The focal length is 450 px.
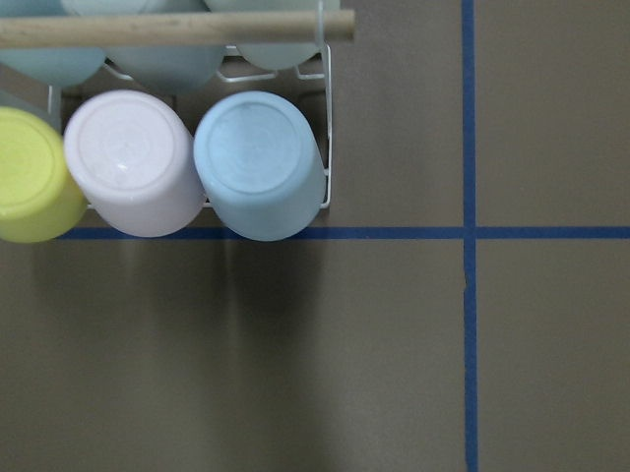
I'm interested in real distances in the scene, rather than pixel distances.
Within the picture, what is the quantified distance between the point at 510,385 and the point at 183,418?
0.859 ft

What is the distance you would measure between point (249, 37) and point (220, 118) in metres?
0.038

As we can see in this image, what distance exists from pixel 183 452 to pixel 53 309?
15.9 centimetres

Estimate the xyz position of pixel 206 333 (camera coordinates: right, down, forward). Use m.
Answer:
(-0.089, 0.081, 0.369)

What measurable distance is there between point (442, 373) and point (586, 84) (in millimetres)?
262

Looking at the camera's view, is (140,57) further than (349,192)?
No

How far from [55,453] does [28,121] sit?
0.284m

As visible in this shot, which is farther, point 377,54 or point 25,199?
point 377,54

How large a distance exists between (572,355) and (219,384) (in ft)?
0.924

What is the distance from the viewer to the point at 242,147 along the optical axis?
21.1 cm

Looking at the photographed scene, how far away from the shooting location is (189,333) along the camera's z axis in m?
0.370

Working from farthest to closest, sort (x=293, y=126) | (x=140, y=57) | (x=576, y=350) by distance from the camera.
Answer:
(x=576, y=350) → (x=140, y=57) → (x=293, y=126)

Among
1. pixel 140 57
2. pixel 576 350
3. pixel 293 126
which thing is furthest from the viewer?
pixel 576 350

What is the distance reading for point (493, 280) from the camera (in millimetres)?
363

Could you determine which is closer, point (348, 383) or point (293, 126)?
point (293, 126)

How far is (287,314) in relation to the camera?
1.207 feet

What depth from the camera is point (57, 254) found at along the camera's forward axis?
1.236ft

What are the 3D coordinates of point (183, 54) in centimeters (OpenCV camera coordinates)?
(-7.7, -10.4, 26.3)

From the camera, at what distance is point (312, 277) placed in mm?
369

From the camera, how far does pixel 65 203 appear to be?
24.2cm

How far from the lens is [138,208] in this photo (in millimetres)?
224

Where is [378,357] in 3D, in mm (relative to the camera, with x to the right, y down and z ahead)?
(50, 98, 364)

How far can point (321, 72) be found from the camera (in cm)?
37.7
